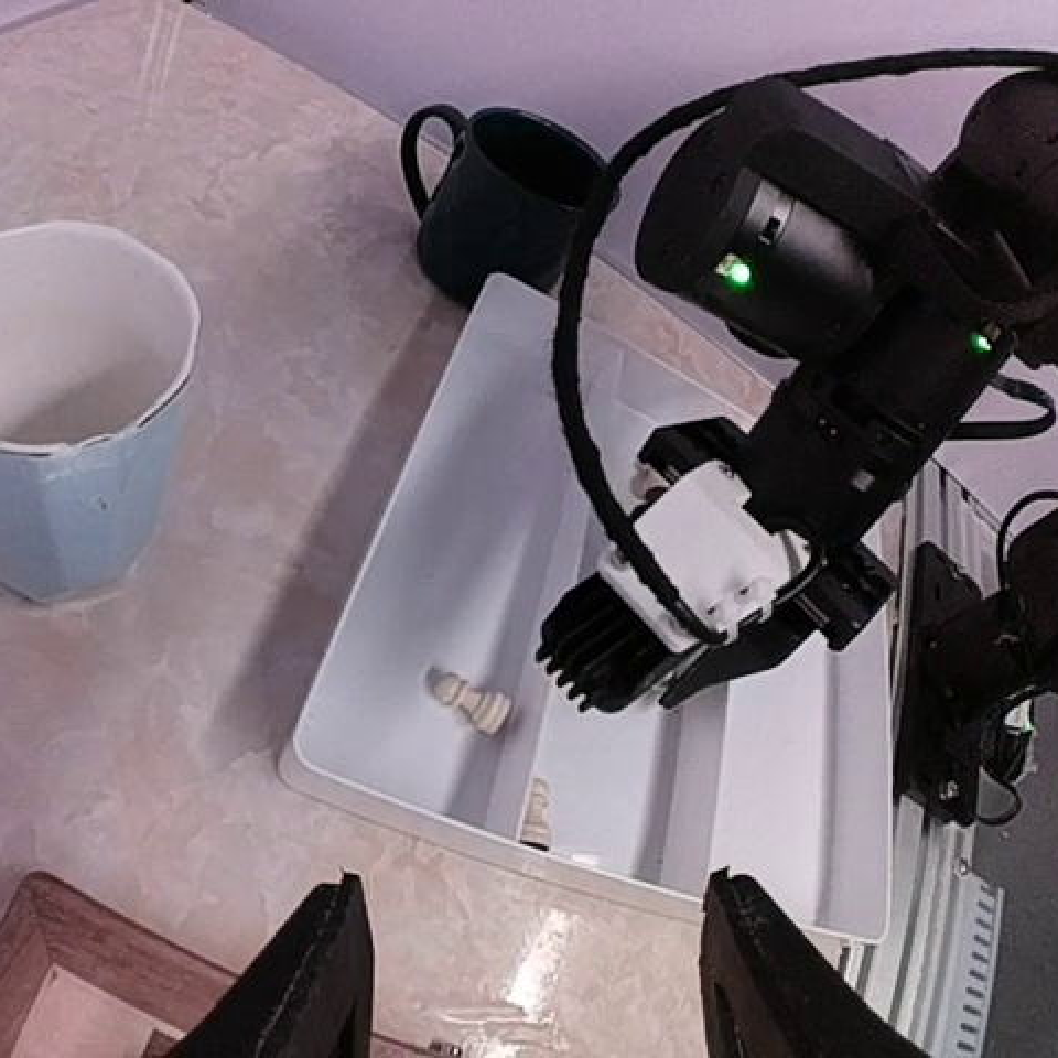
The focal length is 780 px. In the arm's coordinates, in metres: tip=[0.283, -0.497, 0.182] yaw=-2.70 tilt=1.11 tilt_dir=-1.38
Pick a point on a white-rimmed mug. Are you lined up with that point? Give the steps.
White-rimmed mug: pixel (49, 336)
Going straight down, the gripper lands at: (302, 954)
Error right in the image ~ -0.119 m
Error up in the image ~ 0.156 m
Image right, in the arm's axes = (cos(yaw), sin(yaw)) = (cos(-2.70), sin(-2.70)) = (-0.904, -0.427)
Image up, in the arm's axes = (-sin(yaw), cos(yaw)) = (0.427, -0.904)
Move = error right * image right + error up * image up = -0.119 * (-0.904, -0.427) + 0.156 * (0.427, -0.904) = (0.174, -0.090) m
Goal = tip + move = (0.283, -0.497) + (0.174, -0.090) = (0.457, -0.587) m
Length of the move = sqrt(0.174**2 + (-0.090)**2) = 0.196 m
Lined up (within 0.02 m)? 0.196 >= 0.02, so no
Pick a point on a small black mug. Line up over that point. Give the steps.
Small black mug: pixel (505, 203)
Going straight down, the gripper lands at: (302, 954)
Error right in the image ~ 0.038 m
Error up in the image ~ 0.317 m
Image right, in the arm's axes = (cos(yaw), sin(yaw)) = (cos(-2.70), sin(-2.70)) = (-0.904, -0.427)
Image up, in the arm's axes = (-sin(yaw), cos(yaw)) = (0.427, -0.904)
Move = error right * image right + error up * image up = 0.038 * (-0.904, -0.427) + 0.317 * (0.427, -0.904) = (0.101, -0.303) m
Goal = tip + move = (0.283, -0.497) + (0.101, -0.303) = (0.384, -0.800) m
Length of the move = sqrt(0.101**2 + (-0.303)**2) = 0.319 m
Already lined up (within 0.02 m)? 0.319 >= 0.02, so no
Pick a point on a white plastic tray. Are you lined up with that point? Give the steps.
White plastic tray: pixel (759, 781)
Going straight down, the gripper lands at: (302, 954)
Error right in the image ~ 0.203 m
Error up in the image ~ 0.080 m
Image right, in the arm's axes = (cos(yaw), sin(yaw)) = (cos(-2.70), sin(-2.70)) = (-0.904, -0.427)
Image up, in the arm's axes = (-sin(yaw), cos(yaw)) = (0.427, -0.904)
Move = error right * image right + error up * image up = 0.203 * (-0.904, -0.427) + 0.080 * (0.427, -0.904) = (-0.149, -0.159) m
Goal = tip + move = (0.283, -0.497) + (-0.149, -0.159) = (0.134, -0.656) m
Length of the move = sqrt((-0.149)**2 + (-0.159)**2) = 0.218 m
Lined up (within 0.02 m)? 0.218 >= 0.02, so no
